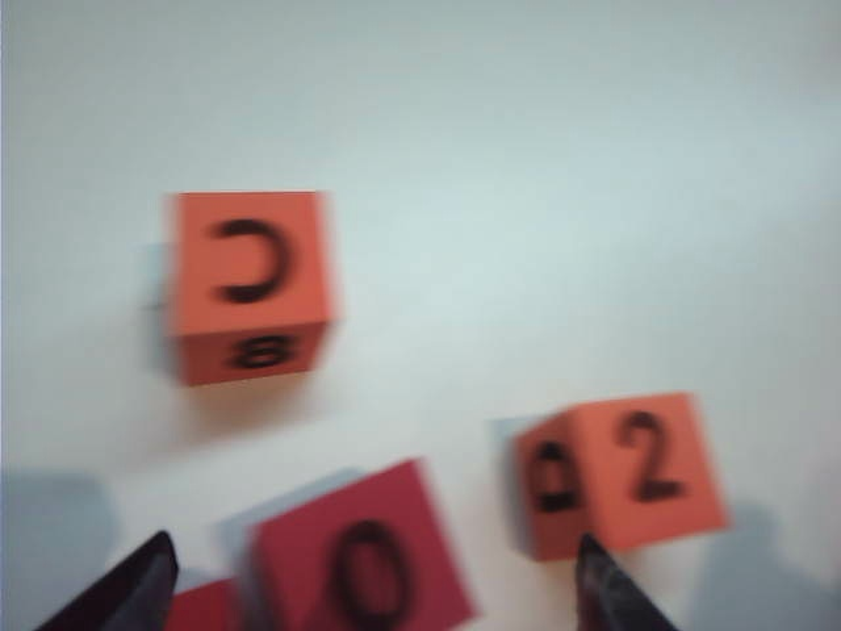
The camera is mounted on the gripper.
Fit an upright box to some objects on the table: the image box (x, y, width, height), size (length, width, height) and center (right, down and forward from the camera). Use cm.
1. orange cube: [170, 192, 164, 193], [5.3, 4.7, 5.2], [-6.0, -0.7, 21.6] cm

